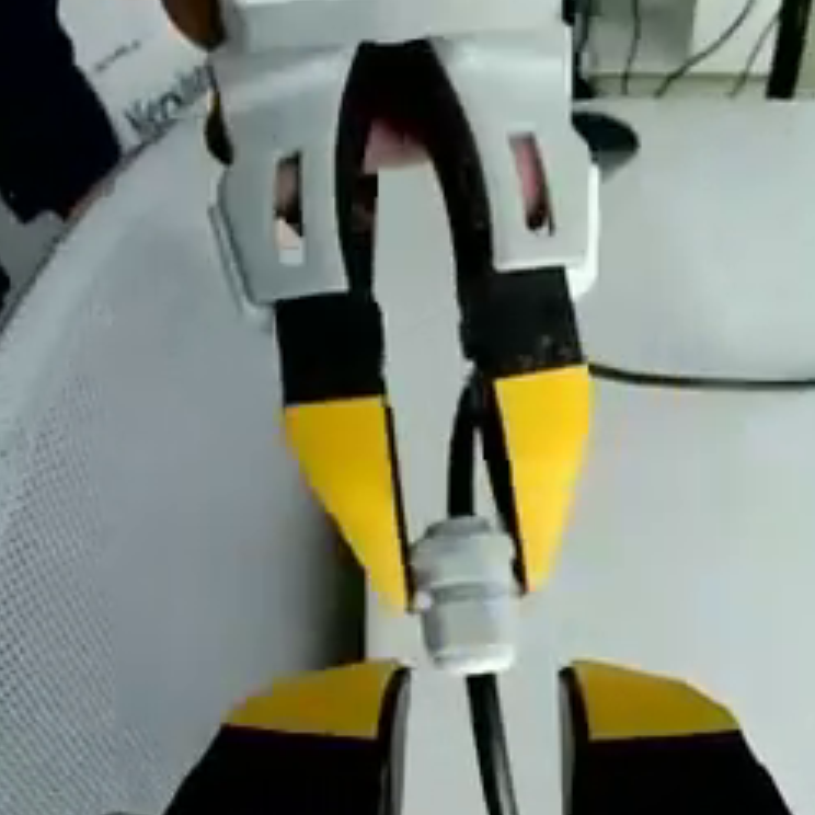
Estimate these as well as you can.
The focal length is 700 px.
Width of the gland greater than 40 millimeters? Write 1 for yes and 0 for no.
0
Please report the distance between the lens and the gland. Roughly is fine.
Depth: 132 millimeters.
